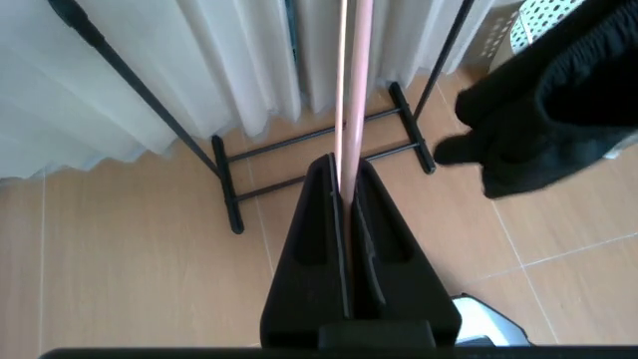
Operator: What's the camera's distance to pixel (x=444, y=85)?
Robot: around 137 centimeters
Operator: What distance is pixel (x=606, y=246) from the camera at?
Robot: around 113 centimeters
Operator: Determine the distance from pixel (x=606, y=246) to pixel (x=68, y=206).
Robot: around 201 centimeters
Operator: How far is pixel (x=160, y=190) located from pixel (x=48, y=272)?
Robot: around 49 centimeters
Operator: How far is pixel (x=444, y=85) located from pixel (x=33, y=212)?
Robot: around 175 centimeters
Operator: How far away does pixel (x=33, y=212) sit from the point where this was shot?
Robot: around 129 centimeters
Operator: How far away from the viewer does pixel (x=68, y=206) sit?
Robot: around 129 centimeters
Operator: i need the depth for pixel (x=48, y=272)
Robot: around 120 centimeters
